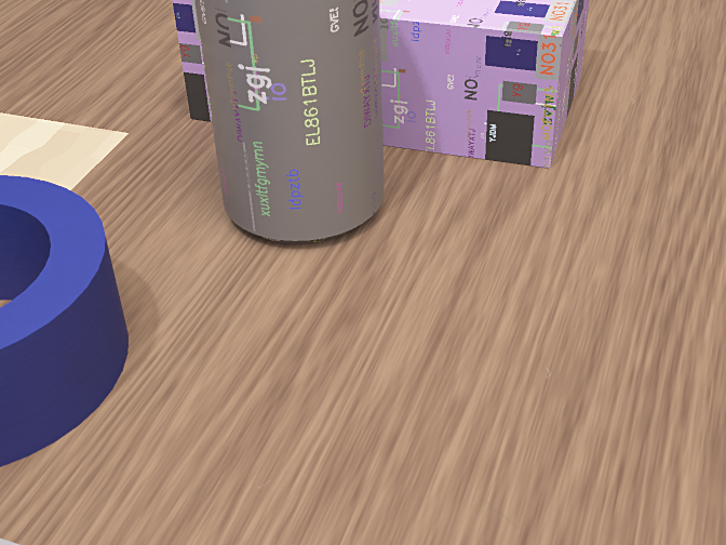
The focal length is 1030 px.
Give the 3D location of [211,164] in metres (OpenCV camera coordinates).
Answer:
(-0.074, -0.052, 0.496)

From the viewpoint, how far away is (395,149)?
501 millimetres

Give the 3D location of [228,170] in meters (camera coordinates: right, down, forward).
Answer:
(-0.056, -0.043, 0.429)

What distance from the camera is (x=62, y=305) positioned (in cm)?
33.9

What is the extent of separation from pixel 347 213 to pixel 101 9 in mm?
302

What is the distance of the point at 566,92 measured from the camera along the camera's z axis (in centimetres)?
49.6

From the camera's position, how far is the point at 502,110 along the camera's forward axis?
472 millimetres

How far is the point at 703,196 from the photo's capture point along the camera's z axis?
46.1cm

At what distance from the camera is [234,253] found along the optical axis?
439 millimetres

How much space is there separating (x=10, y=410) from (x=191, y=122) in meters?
0.230

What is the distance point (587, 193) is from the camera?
466 millimetres

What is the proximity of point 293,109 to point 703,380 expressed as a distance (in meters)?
0.183

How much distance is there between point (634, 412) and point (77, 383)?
0.636 ft

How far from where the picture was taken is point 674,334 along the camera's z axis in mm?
389

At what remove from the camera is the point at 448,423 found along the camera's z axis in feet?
1.172

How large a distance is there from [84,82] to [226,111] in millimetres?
193

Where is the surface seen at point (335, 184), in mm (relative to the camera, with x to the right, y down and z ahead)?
(-11, -36, 422)

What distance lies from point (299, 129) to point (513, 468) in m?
0.155
